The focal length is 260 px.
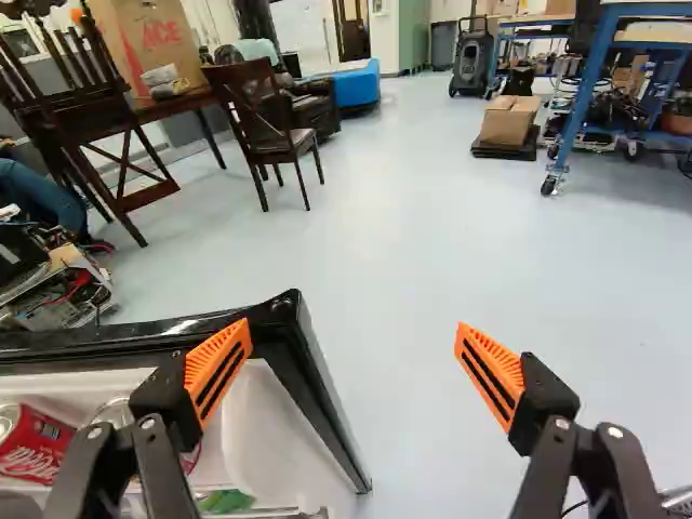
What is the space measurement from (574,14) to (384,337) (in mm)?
4124

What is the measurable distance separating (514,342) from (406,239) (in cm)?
78.1

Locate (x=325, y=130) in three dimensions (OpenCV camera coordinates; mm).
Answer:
(-350, -1579, 2908)

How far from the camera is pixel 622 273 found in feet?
3.831

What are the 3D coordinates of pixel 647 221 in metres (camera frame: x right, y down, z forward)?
(1.646, -0.276, 1.415)

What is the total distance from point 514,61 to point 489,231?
3.661 meters

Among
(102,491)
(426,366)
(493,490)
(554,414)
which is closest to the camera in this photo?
(102,491)

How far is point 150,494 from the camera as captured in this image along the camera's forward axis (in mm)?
78

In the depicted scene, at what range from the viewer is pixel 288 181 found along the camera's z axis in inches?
93.86

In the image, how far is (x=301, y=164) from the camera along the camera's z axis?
102.95 inches

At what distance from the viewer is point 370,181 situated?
2.174m

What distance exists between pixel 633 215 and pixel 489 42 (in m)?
3.367

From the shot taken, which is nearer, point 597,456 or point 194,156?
point 597,456

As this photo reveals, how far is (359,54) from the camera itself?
231.74 inches

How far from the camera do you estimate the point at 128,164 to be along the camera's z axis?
149.6 cm

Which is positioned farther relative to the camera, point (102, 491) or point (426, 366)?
point (426, 366)

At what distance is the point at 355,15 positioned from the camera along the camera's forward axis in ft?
17.839

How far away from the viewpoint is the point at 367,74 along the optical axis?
3.303m

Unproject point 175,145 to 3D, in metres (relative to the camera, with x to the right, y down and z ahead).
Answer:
(-2.242, -1.539, 3.150)

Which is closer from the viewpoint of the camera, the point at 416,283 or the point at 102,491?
the point at 102,491

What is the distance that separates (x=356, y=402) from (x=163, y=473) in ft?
2.943

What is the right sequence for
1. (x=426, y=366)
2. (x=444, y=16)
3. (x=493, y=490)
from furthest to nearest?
(x=444, y=16)
(x=426, y=366)
(x=493, y=490)

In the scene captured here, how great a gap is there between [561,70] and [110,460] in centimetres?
416.4
